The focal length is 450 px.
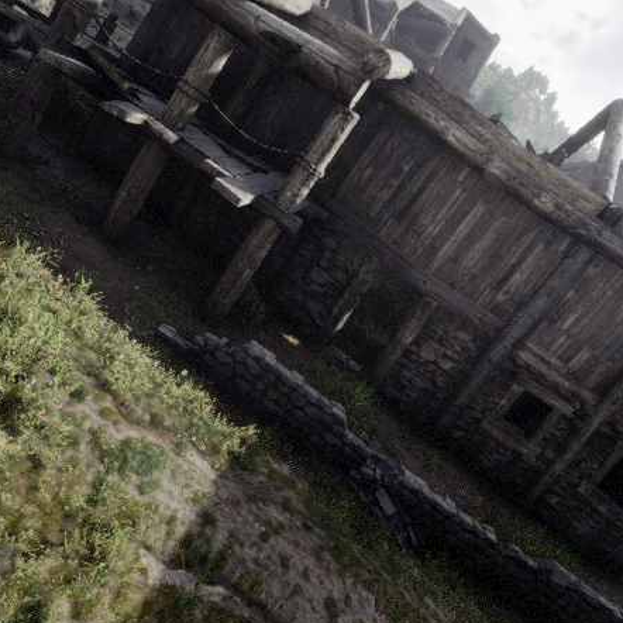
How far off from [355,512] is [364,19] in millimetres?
13793

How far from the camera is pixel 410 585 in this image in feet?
18.5

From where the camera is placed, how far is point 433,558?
259 inches

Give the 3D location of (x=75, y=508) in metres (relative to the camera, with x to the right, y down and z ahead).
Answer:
(-2.06, 1.71, 3.91)

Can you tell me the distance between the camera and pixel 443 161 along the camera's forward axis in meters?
8.79

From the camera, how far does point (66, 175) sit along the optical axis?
8882 mm

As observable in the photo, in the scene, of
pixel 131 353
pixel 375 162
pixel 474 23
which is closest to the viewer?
pixel 131 353

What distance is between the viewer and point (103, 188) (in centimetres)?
941

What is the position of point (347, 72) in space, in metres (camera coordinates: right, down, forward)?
(0.52, -3.49, 6.62)

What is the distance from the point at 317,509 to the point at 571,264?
6648 mm

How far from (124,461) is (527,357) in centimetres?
785

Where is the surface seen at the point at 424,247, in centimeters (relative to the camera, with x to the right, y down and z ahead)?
(230, -130, 917)

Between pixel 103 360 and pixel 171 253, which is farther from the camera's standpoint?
pixel 171 253

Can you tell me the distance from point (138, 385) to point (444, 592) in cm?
473

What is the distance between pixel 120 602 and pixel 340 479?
3.60 metres

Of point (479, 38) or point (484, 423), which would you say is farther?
point (479, 38)

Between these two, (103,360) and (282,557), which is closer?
(282,557)

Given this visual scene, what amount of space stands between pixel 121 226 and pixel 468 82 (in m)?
23.1

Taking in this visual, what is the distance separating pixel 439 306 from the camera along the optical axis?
9378mm

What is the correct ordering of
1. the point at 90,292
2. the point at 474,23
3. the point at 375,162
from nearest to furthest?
the point at 90,292 < the point at 375,162 < the point at 474,23

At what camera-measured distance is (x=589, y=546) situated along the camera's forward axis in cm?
991

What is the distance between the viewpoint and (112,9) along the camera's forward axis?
2046 centimetres

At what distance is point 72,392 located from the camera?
4.81 m
